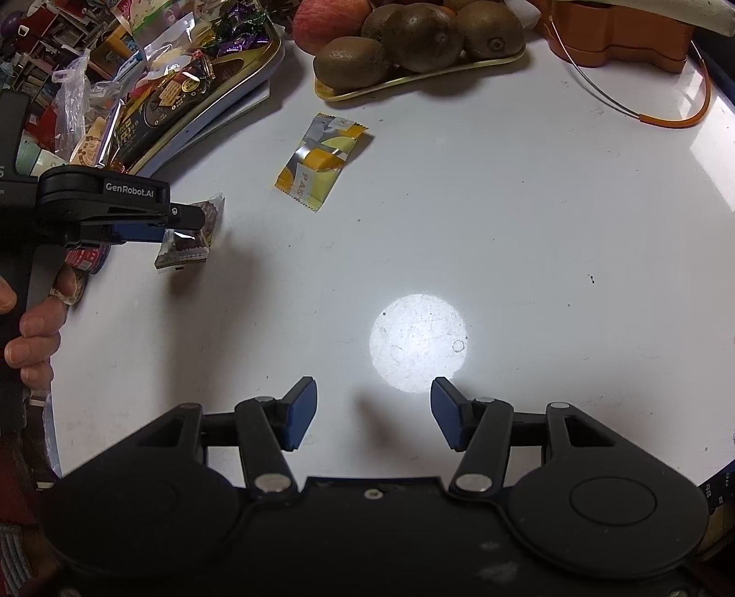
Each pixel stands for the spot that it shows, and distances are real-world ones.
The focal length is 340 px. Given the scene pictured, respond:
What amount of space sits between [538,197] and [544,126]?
6.3cm

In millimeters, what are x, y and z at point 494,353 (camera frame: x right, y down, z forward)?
(67, 29, 182)

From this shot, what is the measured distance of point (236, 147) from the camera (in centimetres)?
29.8

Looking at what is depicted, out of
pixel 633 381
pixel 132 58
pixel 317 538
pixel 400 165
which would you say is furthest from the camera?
pixel 132 58

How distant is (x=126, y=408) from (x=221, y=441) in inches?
11.70

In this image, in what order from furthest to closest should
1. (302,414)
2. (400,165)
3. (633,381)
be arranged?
(400,165), (633,381), (302,414)

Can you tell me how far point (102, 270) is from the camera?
13.66 inches

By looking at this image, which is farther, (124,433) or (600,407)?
(124,433)

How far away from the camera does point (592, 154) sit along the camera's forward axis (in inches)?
7.32

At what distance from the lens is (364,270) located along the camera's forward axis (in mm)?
220

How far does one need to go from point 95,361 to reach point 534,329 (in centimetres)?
45.8

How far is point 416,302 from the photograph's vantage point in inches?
8.02

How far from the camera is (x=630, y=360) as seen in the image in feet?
0.505

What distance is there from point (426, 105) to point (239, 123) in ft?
0.660

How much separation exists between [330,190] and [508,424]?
8.32 inches

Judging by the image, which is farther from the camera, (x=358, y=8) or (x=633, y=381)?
(x=358, y=8)

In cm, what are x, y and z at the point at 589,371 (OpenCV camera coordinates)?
(11.9, 3.9, 16.2)

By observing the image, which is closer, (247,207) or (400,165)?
(400,165)

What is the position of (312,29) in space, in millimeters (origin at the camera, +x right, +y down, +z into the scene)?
(-55, -237, 225)

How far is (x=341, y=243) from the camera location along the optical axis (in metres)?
0.230

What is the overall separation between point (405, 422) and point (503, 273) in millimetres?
104

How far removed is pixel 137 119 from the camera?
0.261 m

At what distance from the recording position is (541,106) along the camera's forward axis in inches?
8.09
